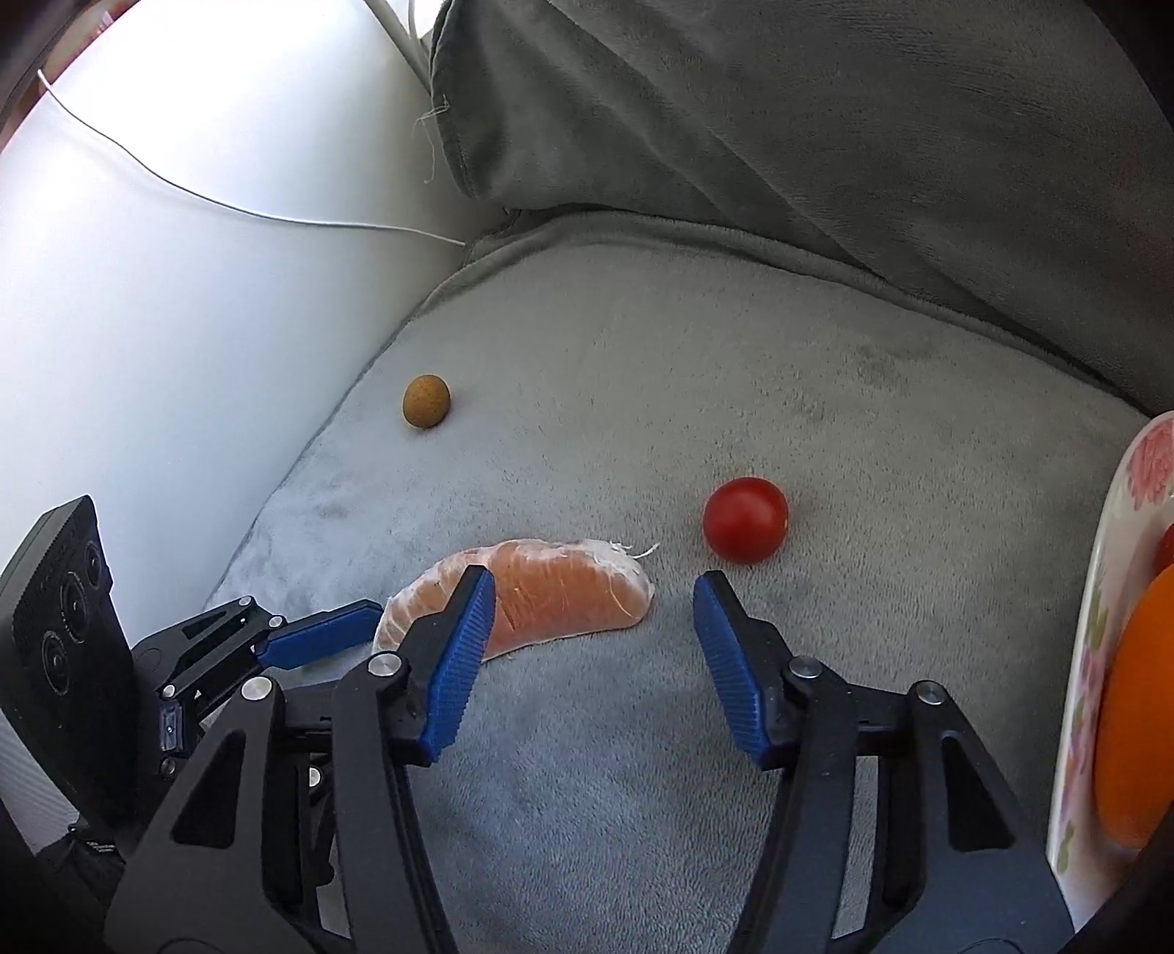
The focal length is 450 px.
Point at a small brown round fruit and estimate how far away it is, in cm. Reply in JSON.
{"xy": [425, 398], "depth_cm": 21.5}
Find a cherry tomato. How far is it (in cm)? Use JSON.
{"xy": [748, 514], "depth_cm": 11.7}
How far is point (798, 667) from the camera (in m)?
0.074
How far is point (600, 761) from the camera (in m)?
0.112
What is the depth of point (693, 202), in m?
0.204
